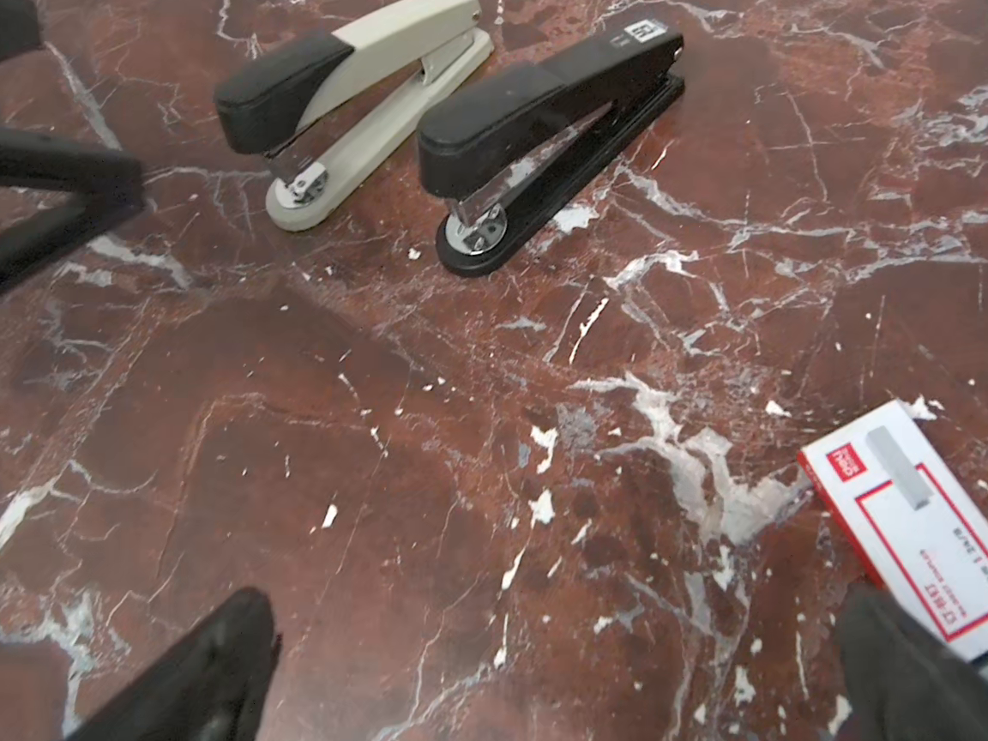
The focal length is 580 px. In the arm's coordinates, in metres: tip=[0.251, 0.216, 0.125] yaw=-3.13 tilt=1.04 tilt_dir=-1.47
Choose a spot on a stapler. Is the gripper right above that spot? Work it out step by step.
Stapler: pixel (512, 207)
Spot straight below the gripper: (600, 645)
Error right in the image ≈ -0.031 m
Error up in the image ≈ 0.168 m
Image right, in the arm's axes = (cos(yaw), sin(yaw)) = (cos(-3.13), sin(-3.13)) = (-1.000, -0.012)
Image up, in the arm's axes = (-sin(yaw), cos(yaw)) = (0.012, -1.000)
Move = error right * image right + error up * image up = -0.031 * (-1.000, -0.012) + 0.168 * (0.012, -1.000) = (0.033, -0.168) m
Goal = tip + move = (0.251, 0.216) + (0.033, -0.168) = (0.284, 0.048) m
Length of the move = sqrt(0.033^2 + (-0.168)^2) = 0.171 m
Lined up (within 0.02 m)? 0.171 >= 0.02, so no
